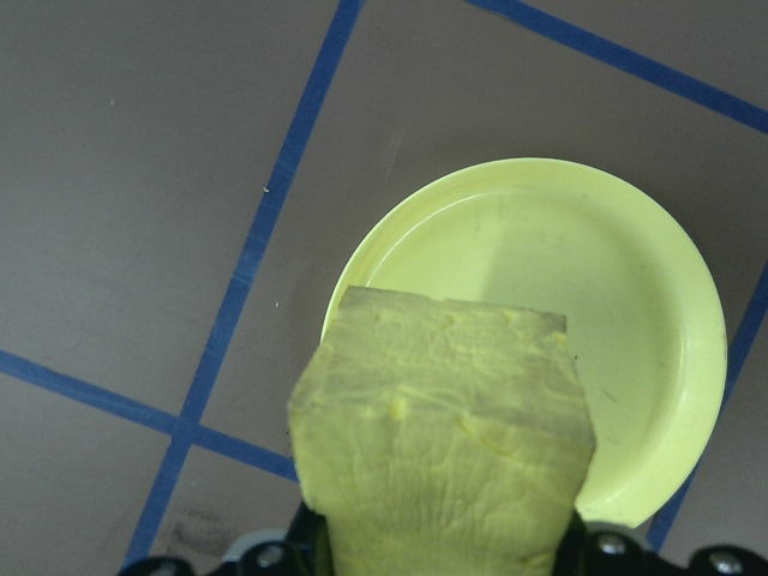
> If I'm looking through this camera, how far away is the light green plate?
26.5cm
